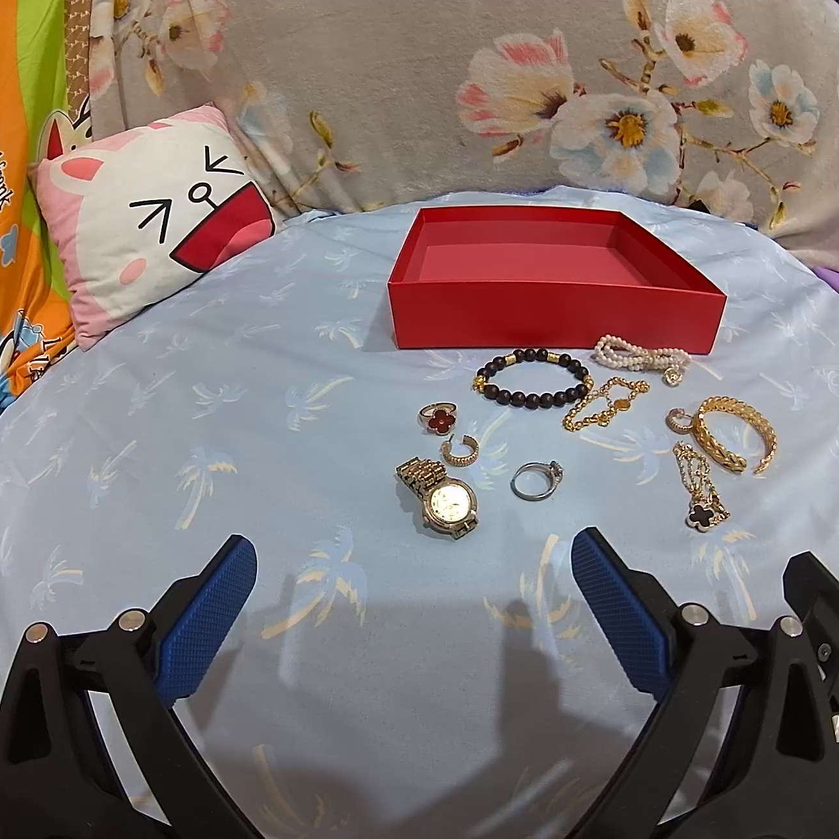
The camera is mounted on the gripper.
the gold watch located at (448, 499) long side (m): 0.038
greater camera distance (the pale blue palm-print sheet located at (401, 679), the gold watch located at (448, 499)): gold watch
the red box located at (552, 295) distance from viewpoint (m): 0.231
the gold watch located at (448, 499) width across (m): 0.020
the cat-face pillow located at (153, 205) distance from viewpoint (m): 0.394
